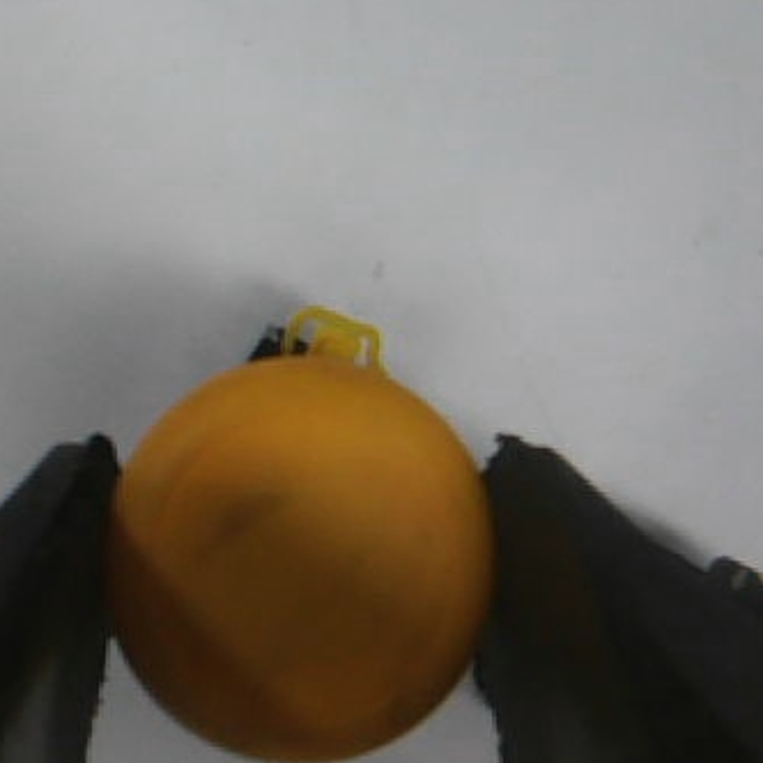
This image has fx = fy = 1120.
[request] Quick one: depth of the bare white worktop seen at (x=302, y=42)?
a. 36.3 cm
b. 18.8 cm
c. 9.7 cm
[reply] b
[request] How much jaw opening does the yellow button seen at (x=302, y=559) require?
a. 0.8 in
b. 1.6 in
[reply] b
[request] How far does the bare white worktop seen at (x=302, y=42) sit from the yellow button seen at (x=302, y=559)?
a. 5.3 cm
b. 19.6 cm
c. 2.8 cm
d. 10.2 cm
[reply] d
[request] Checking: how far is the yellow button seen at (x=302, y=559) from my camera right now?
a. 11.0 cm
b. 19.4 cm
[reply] a
